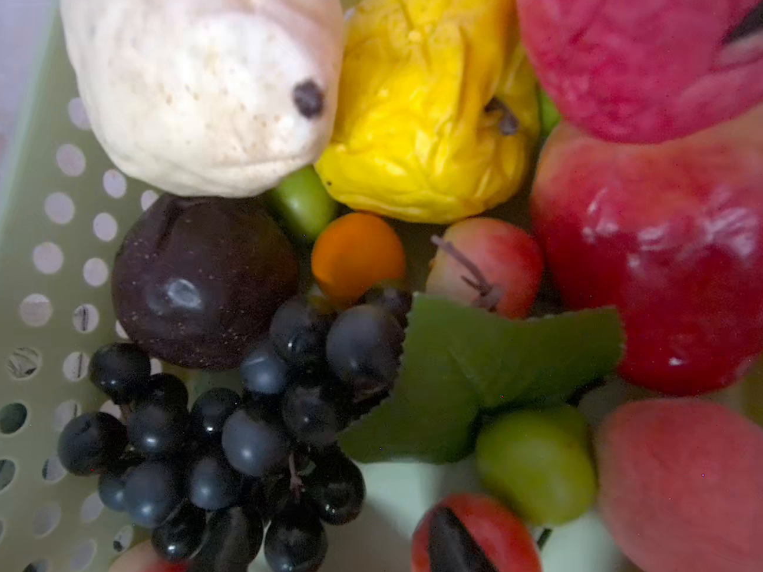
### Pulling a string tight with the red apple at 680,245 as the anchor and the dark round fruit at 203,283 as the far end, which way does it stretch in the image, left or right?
Left

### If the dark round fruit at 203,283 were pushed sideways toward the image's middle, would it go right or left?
Right

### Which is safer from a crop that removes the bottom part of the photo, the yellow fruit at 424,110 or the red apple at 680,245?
The yellow fruit

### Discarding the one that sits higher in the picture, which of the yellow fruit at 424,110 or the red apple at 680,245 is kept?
The red apple

